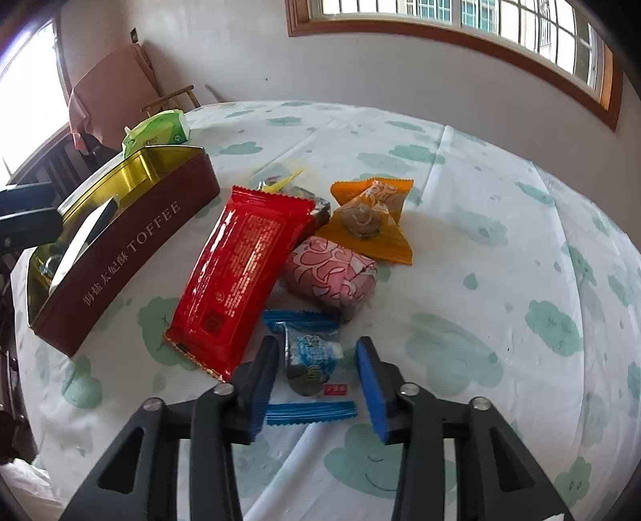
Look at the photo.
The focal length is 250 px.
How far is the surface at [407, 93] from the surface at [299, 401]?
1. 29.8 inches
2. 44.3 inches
2
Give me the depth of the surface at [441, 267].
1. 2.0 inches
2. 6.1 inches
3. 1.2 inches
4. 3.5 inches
2
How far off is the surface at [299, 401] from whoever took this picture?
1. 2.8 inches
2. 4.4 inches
2
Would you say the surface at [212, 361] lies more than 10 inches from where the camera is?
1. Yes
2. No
2
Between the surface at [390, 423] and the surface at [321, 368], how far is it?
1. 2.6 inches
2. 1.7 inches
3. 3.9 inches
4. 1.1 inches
2
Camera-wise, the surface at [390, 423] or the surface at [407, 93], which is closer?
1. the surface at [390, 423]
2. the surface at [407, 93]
1
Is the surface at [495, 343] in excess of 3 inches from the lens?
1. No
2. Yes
2
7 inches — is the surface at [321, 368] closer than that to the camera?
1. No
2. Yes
2
